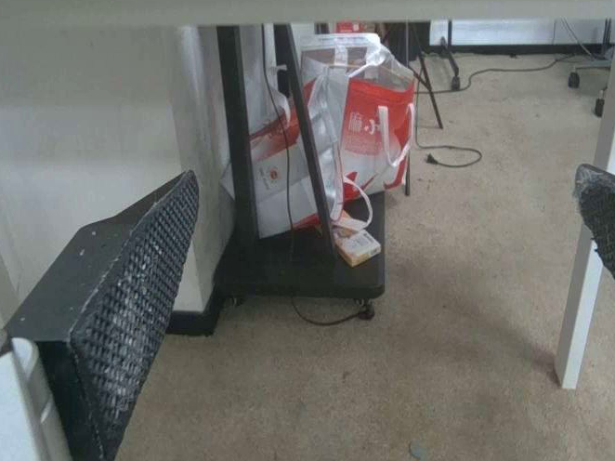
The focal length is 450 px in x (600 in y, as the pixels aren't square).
Hey, how wide's the bag @ [371, 89]? Reply in plain English.
Answer:
I'd estimate 23.0 cm.
From this vantage point, how far off is the bag @ [371, 89]? Reply in plain English.
Answer:
Looks like 116.9 cm.
